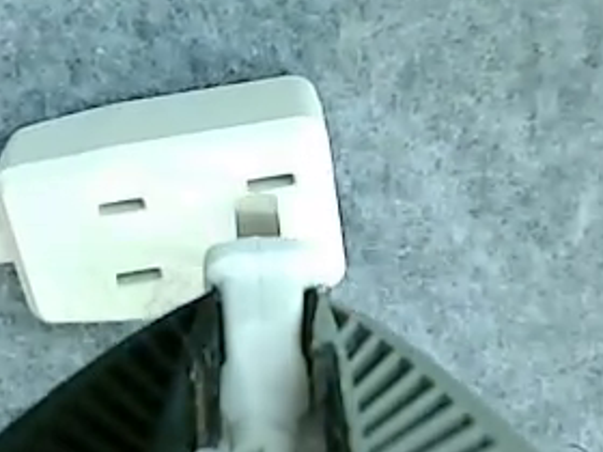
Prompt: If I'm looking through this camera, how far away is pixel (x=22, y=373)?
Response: About 171 mm.

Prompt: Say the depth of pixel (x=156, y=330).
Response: About 122 mm.

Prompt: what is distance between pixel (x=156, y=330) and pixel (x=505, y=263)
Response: About 77 mm.

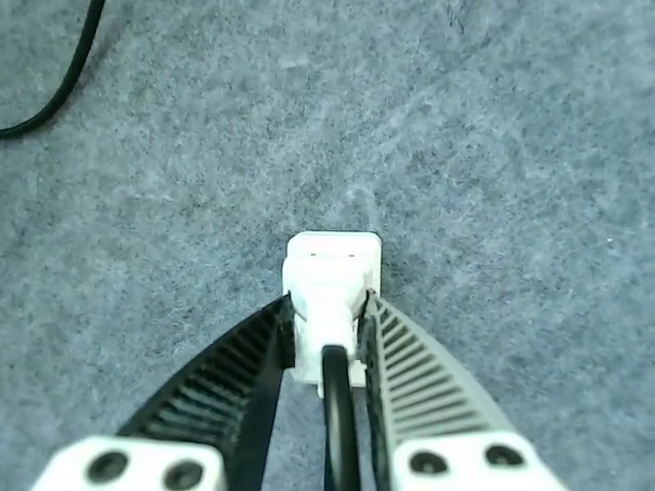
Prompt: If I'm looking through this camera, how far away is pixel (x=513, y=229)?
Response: About 152 mm.

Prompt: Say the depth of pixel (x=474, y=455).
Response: About 74 mm.

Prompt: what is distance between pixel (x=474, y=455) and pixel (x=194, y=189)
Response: About 128 mm.

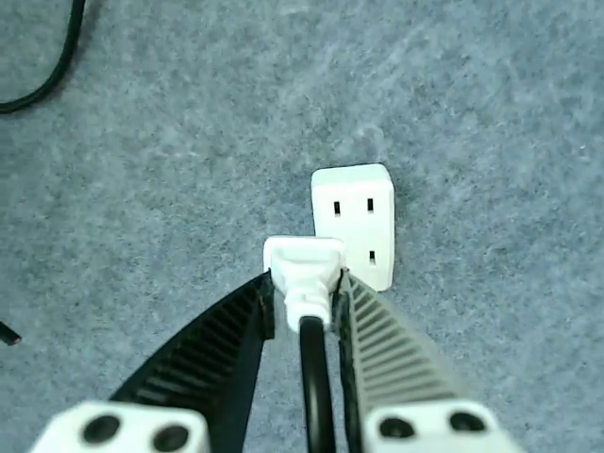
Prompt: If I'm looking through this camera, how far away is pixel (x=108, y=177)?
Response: About 176 mm.

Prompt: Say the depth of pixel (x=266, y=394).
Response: About 220 mm.

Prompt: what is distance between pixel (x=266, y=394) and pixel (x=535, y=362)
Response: About 132 mm.

